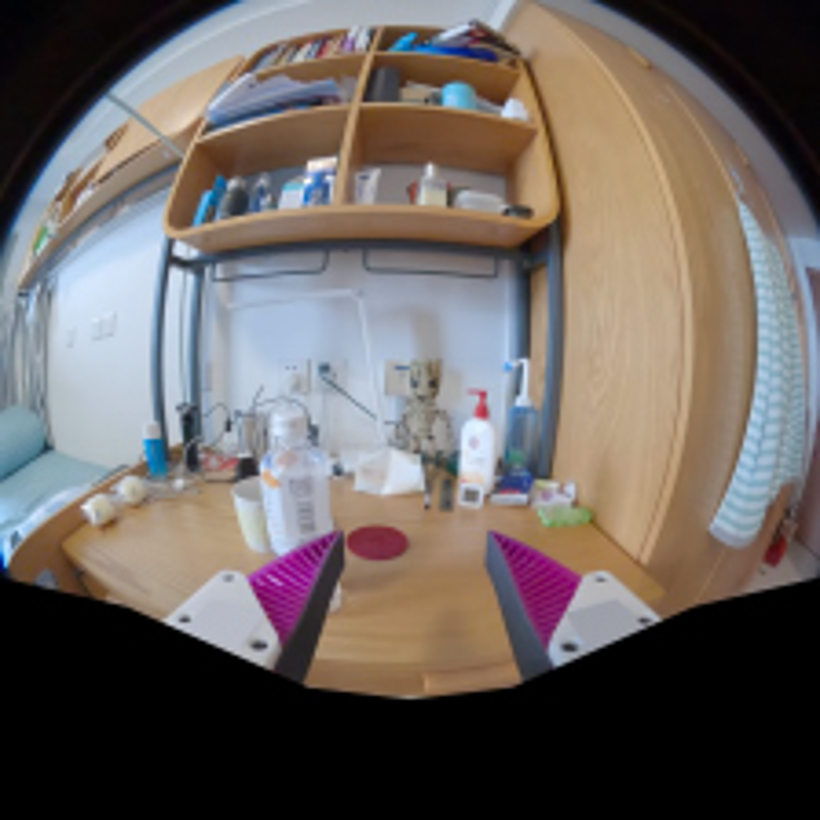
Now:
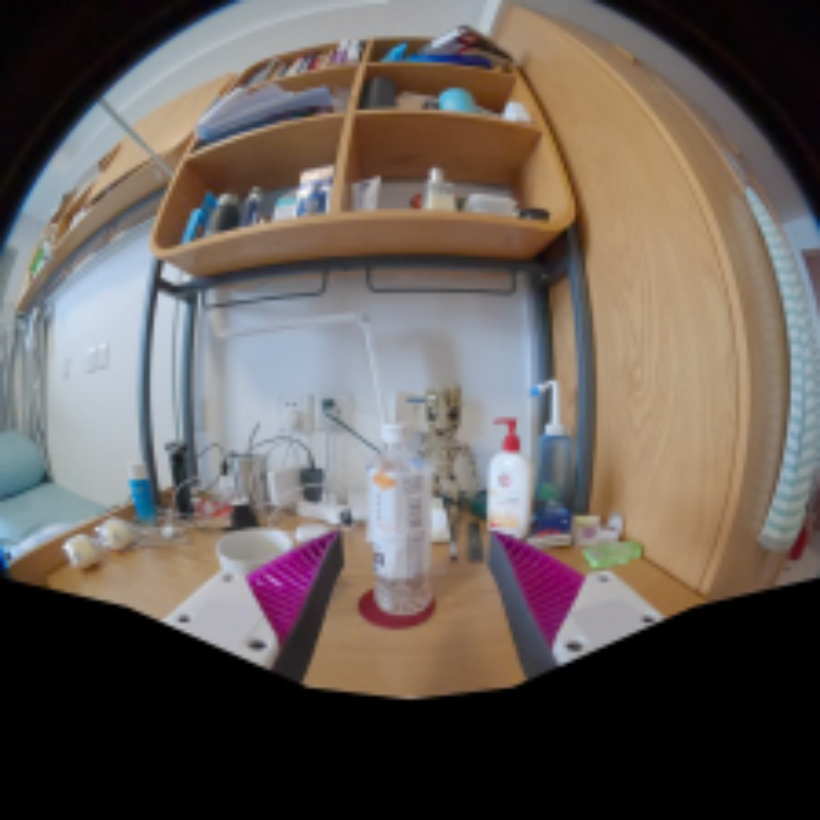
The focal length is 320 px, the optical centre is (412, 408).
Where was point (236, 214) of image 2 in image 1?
[245, 198]
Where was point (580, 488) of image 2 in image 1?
[543, 456]
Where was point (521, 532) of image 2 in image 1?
[485, 489]
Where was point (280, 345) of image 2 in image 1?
[282, 315]
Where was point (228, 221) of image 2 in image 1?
[238, 205]
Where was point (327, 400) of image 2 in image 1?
[323, 365]
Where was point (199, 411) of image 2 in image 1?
[205, 374]
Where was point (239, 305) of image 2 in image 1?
[245, 279]
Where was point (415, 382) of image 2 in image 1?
[402, 351]
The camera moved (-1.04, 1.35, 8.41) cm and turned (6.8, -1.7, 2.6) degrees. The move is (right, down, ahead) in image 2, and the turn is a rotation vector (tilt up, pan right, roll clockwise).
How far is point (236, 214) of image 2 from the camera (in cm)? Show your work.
In image 1: (245, 198)
Lens distortion: too large to triangulate
Depth ≈ 47.2 cm
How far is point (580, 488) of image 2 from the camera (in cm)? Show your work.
In image 1: (543, 456)
Lens distortion: too large to triangulate
Depth ≈ 51.0 cm
